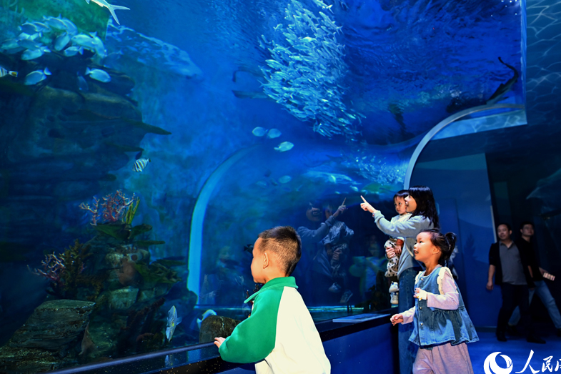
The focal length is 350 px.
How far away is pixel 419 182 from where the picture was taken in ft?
27.6

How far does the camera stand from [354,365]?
9.11 ft

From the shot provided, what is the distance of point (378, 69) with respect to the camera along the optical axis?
5050 millimetres

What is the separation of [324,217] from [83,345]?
3962 millimetres

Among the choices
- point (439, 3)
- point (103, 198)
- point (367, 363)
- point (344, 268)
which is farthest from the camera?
point (344, 268)

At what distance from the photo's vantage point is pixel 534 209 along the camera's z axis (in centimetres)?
878

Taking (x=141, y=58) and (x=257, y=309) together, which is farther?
(x=141, y=58)

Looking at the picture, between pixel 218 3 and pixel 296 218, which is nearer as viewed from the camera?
pixel 218 3

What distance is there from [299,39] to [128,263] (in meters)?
3.66

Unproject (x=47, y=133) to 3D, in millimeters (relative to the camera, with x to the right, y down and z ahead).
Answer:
(-2962, -681, 4507)

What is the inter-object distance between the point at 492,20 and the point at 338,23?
1.85m

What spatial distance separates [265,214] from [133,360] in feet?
16.3

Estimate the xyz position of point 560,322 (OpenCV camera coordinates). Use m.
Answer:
(4.81, 2.33, 6.08)

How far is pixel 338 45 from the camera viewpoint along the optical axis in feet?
15.4

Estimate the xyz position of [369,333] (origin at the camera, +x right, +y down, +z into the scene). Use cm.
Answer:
(78, 129, 311)

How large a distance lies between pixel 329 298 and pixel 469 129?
4.64 meters

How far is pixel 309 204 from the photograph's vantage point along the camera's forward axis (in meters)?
6.47

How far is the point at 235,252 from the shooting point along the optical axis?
614 cm

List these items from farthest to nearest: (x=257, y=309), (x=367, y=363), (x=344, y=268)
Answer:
(x=344, y=268) → (x=367, y=363) → (x=257, y=309)

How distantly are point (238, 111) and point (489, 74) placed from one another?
13.3 feet

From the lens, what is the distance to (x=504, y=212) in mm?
9096

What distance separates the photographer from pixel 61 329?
341 centimetres
